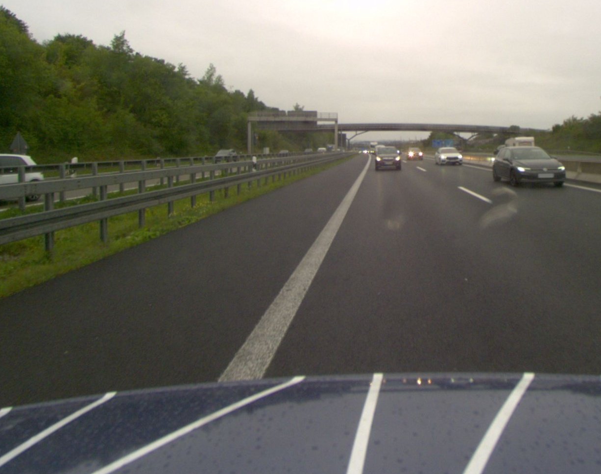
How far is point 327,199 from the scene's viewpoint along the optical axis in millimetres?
14295

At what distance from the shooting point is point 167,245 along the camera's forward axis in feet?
29.2

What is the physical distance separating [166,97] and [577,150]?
53.9 meters

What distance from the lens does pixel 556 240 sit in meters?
7.10

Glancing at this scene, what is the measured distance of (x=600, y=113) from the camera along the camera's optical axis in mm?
58380

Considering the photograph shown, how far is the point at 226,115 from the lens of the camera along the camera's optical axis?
245 feet

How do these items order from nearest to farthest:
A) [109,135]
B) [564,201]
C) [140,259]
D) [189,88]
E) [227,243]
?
[140,259] < [227,243] < [564,201] < [109,135] < [189,88]

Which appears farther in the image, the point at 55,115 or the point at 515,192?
the point at 55,115

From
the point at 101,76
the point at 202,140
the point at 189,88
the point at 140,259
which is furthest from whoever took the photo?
the point at 202,140

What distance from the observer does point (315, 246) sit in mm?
7845

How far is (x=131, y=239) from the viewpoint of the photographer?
9.63m

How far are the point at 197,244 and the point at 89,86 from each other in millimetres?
49752

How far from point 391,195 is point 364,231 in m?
6.12

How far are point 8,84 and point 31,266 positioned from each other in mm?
31191

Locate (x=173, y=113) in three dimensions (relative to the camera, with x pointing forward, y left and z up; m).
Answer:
(56.82, 15.26, 15.45)

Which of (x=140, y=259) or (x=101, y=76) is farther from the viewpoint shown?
(x=101, y=76)

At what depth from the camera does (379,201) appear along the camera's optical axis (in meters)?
13.6

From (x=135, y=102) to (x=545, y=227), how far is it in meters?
59.4

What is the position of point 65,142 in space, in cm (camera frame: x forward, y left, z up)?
(4098, 1937, 833)

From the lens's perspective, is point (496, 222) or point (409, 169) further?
point (409, 169)

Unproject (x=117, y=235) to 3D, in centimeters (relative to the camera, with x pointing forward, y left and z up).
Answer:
(1080, 386, 14)

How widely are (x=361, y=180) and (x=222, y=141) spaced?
197 feet

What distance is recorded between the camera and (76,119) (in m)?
41.0
